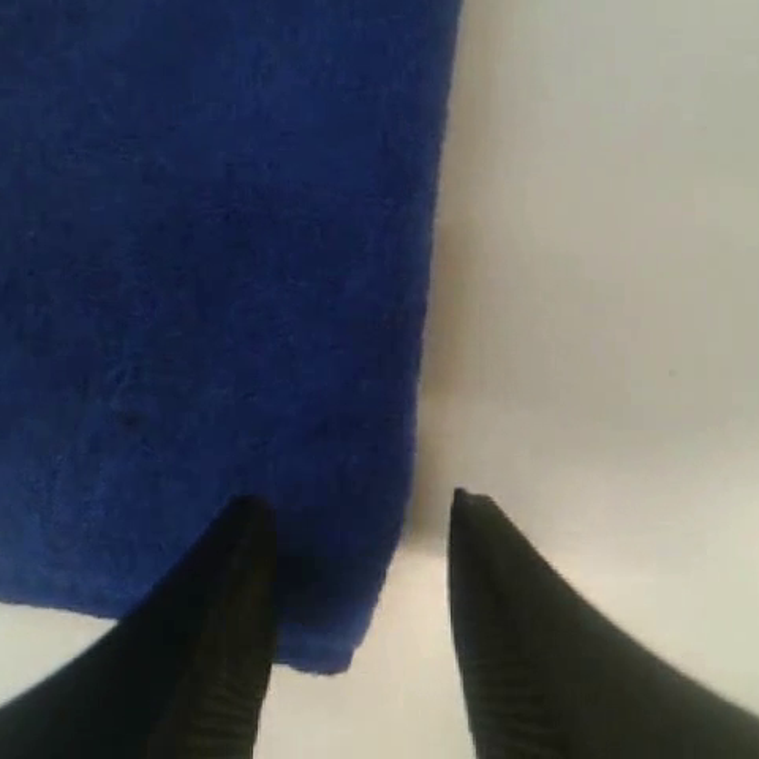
Operator: Could you tell me how far to the left or right the blue towel at pixel (139, 222) is from the fingers?
a) right 3.4 cm b) left 3.4 cm
Robot: b) left 3.4 cm
Operator: In the gripper's frame of reference, is the blue towel at pixel (139, 222) up or down from the jaws' axis, and how much?
a) down 4.8 cm b) up 4.8 cm
Robot: b) up 4.8 cm
Operator: What forward distance along the gripper's axis separates the fingertips from the blue towel at pixel (139, 222)?
a) 3.5 cm b) 7.4 cm c) 1.7 cm
Robot: c) 1.7 cm
